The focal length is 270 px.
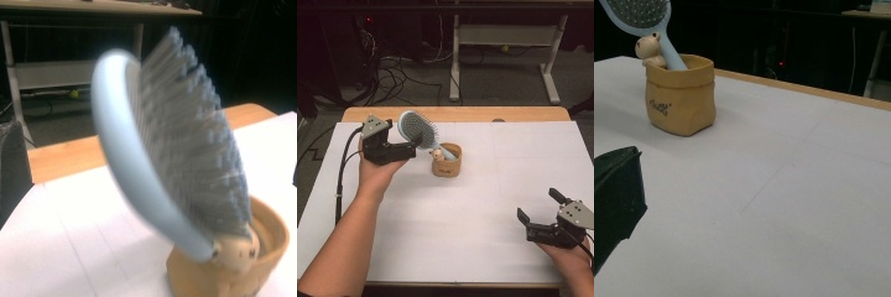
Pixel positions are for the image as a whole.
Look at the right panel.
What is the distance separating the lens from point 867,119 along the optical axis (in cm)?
36.4

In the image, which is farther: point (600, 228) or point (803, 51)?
point (803, 51)

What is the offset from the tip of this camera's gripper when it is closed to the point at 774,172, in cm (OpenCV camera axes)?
(1.8, 1.7, 14.5)

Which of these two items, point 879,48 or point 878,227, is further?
point 879,48

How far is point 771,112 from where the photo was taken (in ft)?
1.24

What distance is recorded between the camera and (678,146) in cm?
29.5

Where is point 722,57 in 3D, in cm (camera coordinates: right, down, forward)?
(-10.8, -49.0, 145.2)

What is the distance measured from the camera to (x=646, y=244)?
18.5 centimetres

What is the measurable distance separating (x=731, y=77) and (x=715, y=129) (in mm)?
230

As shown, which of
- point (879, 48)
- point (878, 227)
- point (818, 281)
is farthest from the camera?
point (879, 48)

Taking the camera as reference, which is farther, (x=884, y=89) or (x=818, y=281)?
(x=884, y=89)

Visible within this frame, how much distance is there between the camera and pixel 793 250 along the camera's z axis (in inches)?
7.15

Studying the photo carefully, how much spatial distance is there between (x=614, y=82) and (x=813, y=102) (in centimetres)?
34.2

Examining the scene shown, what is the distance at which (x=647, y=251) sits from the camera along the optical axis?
7.09 inches

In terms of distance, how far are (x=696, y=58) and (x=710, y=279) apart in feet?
0.84

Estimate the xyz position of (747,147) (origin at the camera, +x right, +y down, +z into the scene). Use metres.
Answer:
(0.005, -0.001, 0.295)

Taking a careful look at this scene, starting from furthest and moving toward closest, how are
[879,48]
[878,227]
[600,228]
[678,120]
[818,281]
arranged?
[879,48]
[678,120]
[878,227]
[818,281]
[600,228]

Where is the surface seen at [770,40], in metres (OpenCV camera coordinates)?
(0.199, -0.768, 1.897)

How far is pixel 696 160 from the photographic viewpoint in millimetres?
273

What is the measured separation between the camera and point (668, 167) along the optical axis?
0.858 ft

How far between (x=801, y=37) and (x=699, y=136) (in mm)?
1649

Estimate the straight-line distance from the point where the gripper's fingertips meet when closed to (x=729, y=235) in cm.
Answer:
10.0

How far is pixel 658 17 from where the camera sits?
316mm

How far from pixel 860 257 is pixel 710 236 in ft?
0.34

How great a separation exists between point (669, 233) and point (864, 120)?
0.29 metres

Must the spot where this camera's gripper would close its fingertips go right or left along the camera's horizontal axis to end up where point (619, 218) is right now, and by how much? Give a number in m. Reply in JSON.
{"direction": "left", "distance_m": 0.047}

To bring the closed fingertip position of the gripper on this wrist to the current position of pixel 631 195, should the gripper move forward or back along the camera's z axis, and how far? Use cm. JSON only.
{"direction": "back", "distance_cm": 3.1}
